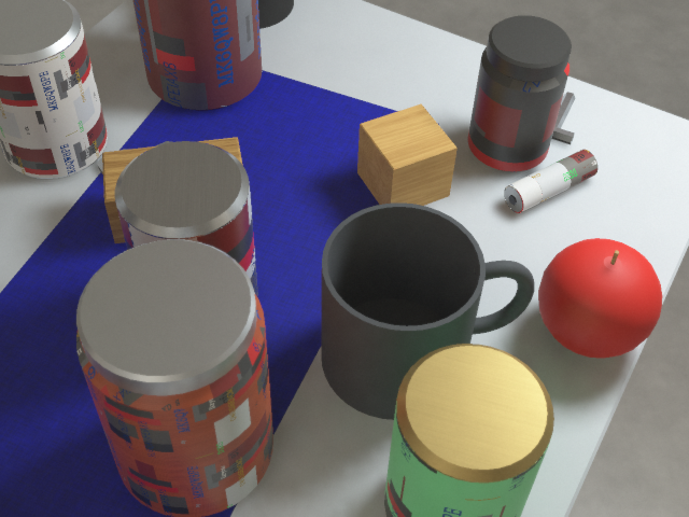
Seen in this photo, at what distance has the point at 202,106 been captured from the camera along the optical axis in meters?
0.712

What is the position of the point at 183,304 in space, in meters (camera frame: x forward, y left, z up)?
(0.434, 0.074, -0.021)

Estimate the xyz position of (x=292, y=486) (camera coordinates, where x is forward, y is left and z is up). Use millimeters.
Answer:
(529, 29, -128)

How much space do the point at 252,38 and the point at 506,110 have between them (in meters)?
0.196

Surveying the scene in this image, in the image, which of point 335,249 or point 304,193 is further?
point 304,193

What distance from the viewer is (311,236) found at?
2.118 feet

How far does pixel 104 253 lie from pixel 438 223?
233 millimetres

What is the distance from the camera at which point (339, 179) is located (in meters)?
0.680

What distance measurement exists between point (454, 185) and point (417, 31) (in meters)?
0.179

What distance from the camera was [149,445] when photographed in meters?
0.449

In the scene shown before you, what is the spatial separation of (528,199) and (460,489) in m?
0.277

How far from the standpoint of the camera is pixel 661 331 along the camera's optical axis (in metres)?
1.377

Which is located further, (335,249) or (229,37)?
(229,37)

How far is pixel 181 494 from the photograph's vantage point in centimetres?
48.8

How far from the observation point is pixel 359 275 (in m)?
0.579

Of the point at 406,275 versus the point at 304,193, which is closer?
the point at 406,275

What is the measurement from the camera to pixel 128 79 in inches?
29.30
